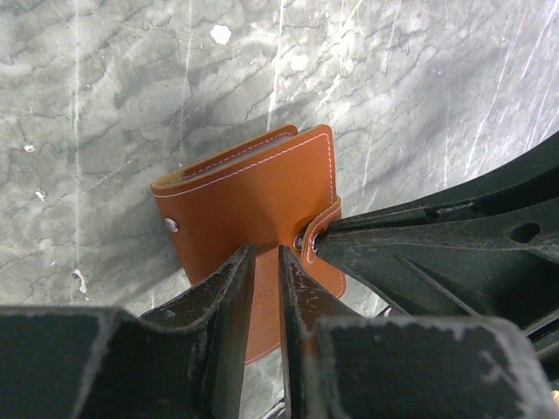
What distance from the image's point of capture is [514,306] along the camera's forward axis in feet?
0.42

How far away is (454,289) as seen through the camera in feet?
0.45

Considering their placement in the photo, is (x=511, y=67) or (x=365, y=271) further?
(x=511, y=67)

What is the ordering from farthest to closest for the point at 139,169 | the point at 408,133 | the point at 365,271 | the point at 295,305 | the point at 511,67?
the point at 511,67
the point at 408,133
the point at 365,271
the point at 139,169
the point at 295,305

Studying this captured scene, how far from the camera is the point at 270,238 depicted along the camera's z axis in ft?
0.50

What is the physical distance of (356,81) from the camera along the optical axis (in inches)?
7.01

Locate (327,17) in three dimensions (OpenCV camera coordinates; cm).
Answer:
(2.2, -8.8, 15.4)

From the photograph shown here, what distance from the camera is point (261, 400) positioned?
220mm

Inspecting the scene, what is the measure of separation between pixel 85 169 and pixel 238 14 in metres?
0.08

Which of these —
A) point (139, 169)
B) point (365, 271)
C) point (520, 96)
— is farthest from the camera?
point (520, 96)

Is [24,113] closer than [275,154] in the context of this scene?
Yes

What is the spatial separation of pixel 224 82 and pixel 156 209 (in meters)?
0.06

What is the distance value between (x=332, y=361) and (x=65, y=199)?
0.373 feet

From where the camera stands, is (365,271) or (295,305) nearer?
(295,305)

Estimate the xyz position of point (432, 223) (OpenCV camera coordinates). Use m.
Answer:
(0.065, 0.005, 0.143)

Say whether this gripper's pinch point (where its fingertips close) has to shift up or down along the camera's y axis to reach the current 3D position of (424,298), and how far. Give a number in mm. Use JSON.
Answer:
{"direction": "down", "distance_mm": 19}

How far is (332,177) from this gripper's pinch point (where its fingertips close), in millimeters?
44

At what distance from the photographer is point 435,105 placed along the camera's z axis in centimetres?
23.0

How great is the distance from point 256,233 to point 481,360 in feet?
0.39

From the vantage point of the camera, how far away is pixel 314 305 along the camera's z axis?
0.08 metres

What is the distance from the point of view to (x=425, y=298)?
0.15 m

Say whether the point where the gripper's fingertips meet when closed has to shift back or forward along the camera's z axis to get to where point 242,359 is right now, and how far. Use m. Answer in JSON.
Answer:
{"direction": "back", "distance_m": 0.038}

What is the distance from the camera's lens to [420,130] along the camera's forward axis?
22.9 centimetres

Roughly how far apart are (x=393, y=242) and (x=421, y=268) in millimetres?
17

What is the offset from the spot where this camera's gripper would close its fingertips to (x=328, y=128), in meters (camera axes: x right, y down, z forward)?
(0.021, -0.055, 0.001)

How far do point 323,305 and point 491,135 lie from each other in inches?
11.75

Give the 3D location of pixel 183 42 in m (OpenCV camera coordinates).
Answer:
(-0.033, -0.060, 0.120)
